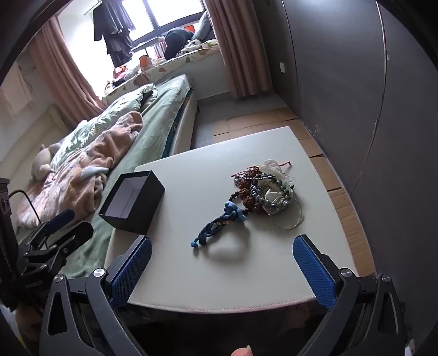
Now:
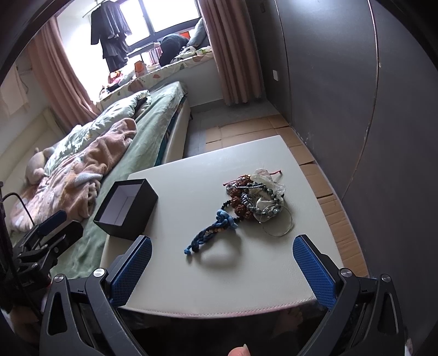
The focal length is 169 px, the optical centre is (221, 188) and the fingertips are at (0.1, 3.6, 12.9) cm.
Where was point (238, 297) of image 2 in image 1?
[245, 292]
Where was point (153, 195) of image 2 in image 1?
[159, 187]
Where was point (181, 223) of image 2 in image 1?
[188, 215]
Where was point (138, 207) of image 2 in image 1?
[144, 200]
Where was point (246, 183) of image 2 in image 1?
[255, 174]
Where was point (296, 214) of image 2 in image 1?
[306, 207]
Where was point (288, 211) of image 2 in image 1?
[298, 203]
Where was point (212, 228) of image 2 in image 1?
[219, 220]
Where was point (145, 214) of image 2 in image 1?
[151, 206]
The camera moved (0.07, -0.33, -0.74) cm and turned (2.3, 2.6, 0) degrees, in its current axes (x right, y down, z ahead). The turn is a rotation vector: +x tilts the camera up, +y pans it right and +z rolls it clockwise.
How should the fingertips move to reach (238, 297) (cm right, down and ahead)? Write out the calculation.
In image 1: (245, 292)
Lens distortion: too large to triangulate
Depth ≈ 18.9 cm
Right of the camera ≈ 2.2 cm
Down from the camera ≈ 14.4 cm
From the fingertips = (right, down, depth) − fingertips = (2.2, 14.4, 18.9) − (0.1, 3.6, 12.9) = (2.1, 10.8, 6.0) cm
Between the fingers? no
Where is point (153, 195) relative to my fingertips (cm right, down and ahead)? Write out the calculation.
In image 1: (159, 187)
Lens distortion: small
Corrected for the turn = (159, 187) rotated by (-2.3, -2.6, 0) degrees = (150, 194)
Shift in x = 150 − 153 = -3 px, too small to triangulate
Depth ≈ 33.9 cm
Right of the camera ≈ -14.5 cm
Down from the camera ≈ 1.4 cm
From the fingertips = (right, down, depth) − fingertips = (-14.5, 1.4, 33.9) − (0.1, 3.6, 12.9) = (-14.6, -2.2, 21.0) cm
Between the fingers? no
